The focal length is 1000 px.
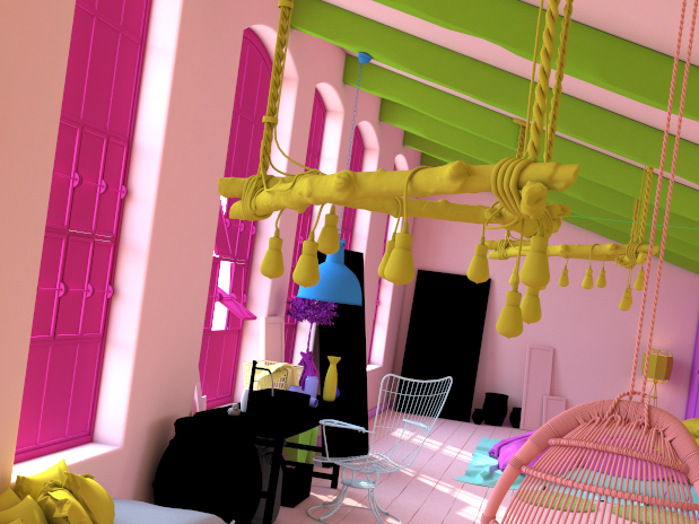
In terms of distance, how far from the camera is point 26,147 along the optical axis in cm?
464

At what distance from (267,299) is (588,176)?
3.35 m

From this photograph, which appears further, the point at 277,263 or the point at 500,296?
the point at 500,296

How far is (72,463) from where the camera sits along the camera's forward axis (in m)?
5.47

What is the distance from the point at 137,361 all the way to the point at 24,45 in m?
2.21

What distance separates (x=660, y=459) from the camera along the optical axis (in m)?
2.97

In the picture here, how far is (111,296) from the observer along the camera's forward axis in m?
6.08

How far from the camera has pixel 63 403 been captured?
5743 mm

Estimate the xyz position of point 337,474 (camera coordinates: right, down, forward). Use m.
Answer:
(-0.11, 1.91, 8.98)

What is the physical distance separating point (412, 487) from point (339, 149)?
3.50 meters

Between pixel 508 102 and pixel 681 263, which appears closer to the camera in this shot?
pixel 508 102

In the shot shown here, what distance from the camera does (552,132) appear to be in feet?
14.6

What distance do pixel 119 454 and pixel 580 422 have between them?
11.7ft

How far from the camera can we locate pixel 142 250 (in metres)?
6.10

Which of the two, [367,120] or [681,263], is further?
[681,263]

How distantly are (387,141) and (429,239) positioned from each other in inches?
123

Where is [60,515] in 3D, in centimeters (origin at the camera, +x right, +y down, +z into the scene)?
(-125, 110, 441)

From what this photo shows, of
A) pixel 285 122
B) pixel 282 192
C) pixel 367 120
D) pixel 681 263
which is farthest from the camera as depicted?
pixel 681 263

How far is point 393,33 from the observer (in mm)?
7955

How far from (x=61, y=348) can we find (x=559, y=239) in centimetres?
1071

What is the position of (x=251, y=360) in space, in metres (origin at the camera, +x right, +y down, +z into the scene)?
(-0.83, 0.85, 8.62)

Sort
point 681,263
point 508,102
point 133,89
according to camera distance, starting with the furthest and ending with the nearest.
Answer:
point 681,263 → point 508,102 → point 133,89

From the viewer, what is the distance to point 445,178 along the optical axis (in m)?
3.24
